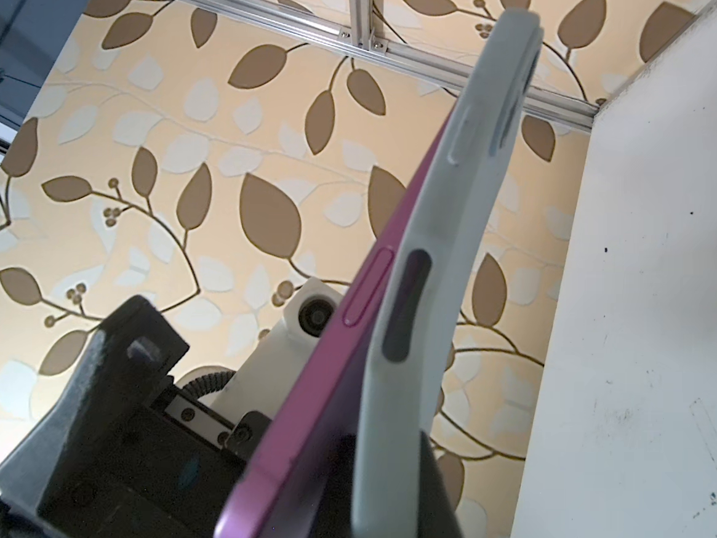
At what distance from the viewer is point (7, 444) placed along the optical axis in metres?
0.69

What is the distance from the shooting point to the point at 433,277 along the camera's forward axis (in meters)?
0.08

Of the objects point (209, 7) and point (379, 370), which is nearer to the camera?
point (379, 370)

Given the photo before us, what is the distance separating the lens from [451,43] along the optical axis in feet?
2.15

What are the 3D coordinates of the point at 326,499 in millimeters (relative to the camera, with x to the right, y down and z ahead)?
(-5, 37, 77)

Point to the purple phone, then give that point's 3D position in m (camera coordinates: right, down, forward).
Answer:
[334,373], at (-0.004, 0.018, 0.082)

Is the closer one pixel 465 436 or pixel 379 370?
pixel 379 370

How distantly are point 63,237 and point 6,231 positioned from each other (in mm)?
95

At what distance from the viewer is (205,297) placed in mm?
702

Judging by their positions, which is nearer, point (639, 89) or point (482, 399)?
point (639, 89)

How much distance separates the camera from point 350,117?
727 mm

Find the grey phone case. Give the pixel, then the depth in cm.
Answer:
[429,308], 7.7 cm

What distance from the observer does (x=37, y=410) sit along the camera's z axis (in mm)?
692

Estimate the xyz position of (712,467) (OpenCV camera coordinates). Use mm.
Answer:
(243, 126, 284)

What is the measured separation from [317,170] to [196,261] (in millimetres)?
248

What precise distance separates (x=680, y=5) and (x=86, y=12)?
97.3 cm

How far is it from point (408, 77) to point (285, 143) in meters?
0.25

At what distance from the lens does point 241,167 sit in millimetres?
724

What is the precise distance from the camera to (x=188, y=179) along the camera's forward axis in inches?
28.53
